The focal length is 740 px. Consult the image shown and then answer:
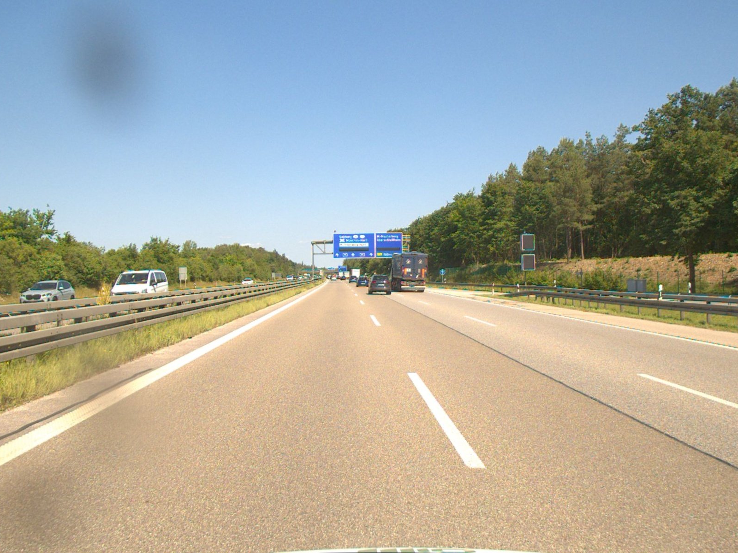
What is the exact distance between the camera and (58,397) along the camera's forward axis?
9175mm

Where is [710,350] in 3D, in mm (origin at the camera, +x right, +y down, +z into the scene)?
(7159, 1490, 15566)

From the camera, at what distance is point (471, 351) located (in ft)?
50.1

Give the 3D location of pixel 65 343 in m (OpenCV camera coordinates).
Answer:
(-4.69, 0.98, 11.56)

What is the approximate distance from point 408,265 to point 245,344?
5610 centimetres

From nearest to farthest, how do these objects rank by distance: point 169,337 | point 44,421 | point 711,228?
point 44,421
point 169,337
point 711,228

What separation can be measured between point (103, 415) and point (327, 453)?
3.12 m

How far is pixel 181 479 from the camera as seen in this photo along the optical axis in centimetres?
554

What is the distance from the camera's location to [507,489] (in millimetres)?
5401

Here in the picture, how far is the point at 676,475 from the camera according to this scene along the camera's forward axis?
18.9ft

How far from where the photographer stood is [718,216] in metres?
53.3

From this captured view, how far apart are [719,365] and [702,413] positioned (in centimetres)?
506

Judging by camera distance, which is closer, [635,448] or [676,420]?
[635,448]

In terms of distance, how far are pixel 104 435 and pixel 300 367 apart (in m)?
5.43

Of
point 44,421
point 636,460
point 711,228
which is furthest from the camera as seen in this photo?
point 711,228

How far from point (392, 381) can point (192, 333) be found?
29.1ft

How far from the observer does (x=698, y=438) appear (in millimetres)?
7063

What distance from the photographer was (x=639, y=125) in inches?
2358

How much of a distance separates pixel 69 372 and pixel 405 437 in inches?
221

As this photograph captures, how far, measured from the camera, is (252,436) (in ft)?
23.4

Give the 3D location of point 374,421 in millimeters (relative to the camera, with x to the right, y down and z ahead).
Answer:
(63, 1457, 7828)

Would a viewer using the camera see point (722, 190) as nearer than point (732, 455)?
No

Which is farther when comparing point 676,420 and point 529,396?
point 529,396
